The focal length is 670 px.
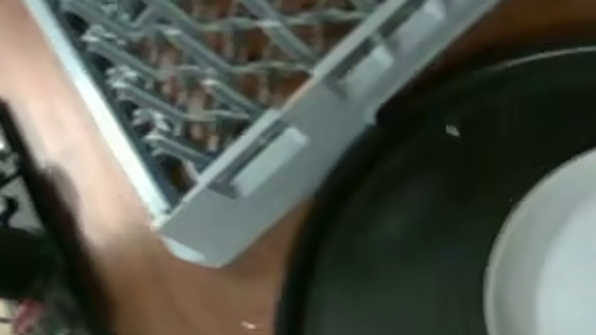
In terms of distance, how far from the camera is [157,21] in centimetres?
57.3

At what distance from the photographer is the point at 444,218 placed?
17.76 inches

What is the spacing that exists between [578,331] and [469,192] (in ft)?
0.331

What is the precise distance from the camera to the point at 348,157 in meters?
0.469

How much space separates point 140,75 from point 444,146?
10.25 inches

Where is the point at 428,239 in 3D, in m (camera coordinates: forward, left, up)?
(0.452, -0.081, -0.047)

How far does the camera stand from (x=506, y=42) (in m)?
0.465

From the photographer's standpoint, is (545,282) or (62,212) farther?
(62,212)

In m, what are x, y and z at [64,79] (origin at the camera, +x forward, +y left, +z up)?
(0.622, 0.227, 0.086)

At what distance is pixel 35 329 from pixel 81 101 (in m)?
0.214

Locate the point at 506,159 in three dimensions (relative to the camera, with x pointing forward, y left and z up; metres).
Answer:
(0.445, -0.126, 0.005)

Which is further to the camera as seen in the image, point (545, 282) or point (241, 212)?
point (241, 212)

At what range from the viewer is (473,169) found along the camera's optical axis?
452mm

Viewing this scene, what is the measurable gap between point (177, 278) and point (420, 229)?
191 millimetres

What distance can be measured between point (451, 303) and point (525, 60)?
0.157m

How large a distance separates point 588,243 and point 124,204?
34.5cm

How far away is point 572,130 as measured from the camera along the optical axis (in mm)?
435

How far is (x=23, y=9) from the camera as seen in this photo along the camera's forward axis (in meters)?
0.669

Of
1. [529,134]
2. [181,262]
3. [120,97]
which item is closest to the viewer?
[529,134]

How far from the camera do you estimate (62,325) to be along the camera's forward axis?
0.516 m

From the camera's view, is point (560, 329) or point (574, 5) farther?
point (574, 5)

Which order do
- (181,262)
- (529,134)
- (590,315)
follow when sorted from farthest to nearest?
(181,262) → (529,134) → (590,315)

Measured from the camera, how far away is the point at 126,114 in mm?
561
